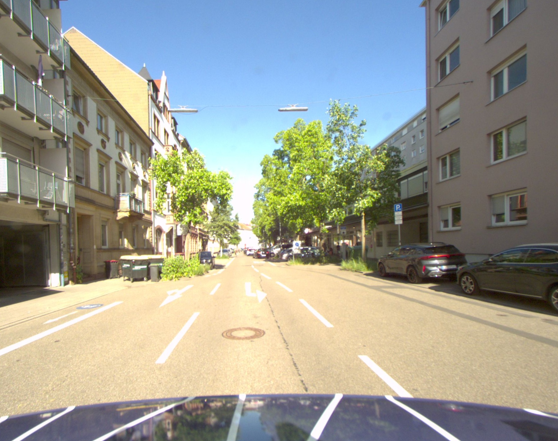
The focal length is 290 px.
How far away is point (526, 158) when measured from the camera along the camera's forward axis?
12.7 meters

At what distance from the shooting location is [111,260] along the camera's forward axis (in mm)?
15949

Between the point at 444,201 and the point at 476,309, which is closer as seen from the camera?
the point at 476,309

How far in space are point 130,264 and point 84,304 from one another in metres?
4.72

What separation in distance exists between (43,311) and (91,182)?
9047 millimetres

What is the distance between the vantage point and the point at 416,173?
77.4 ft

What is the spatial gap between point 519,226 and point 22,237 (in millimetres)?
20716

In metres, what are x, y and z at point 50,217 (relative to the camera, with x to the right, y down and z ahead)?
(-9.70, -0.14, 10.97)

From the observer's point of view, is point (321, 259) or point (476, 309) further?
point (321, 259)

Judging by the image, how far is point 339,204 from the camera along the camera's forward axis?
2053 cm

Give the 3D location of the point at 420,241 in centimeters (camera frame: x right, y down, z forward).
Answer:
(1252, 213, 2765)

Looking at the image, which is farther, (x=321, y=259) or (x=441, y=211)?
(x=321, y=259)

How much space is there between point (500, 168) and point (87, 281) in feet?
64.5

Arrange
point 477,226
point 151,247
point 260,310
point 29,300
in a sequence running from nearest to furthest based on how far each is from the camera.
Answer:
point 260,310, point 29,300, point 477,226, point 151,247

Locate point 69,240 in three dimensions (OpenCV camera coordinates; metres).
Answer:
(-9.63, 0.90, 11.93)

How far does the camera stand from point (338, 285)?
40.1 feet

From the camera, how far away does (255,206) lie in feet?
215

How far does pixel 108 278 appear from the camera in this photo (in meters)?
14.4

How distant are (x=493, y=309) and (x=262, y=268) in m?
15.9

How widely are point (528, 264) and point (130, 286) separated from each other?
560 inches

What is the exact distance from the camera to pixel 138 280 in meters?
14.8

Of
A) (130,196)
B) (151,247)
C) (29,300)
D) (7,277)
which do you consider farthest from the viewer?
(151,247)

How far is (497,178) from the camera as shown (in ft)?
45.9
